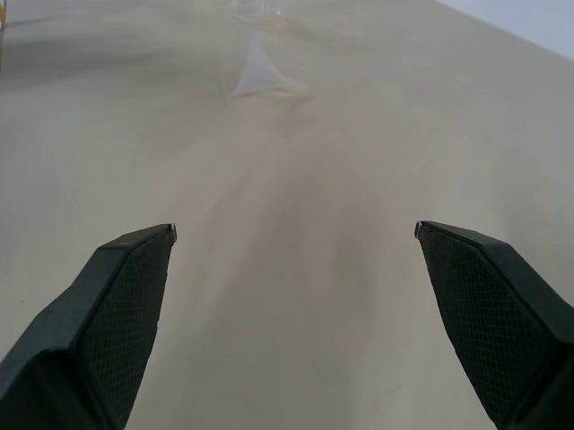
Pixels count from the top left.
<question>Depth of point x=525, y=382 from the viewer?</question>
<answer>About 6.1 centimeters.</answer>
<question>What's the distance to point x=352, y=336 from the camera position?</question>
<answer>About 14.5 centimeters.</answer>
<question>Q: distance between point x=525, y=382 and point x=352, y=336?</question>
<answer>About 8.8 centimeters.</answer>
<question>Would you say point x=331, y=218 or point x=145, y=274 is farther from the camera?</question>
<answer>Point x=331, y=218.</answer>
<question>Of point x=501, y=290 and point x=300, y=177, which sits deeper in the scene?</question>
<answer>Point x=300, y=177.</answer>
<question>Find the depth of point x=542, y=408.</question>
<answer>About 5.9 centimeters.</answer>
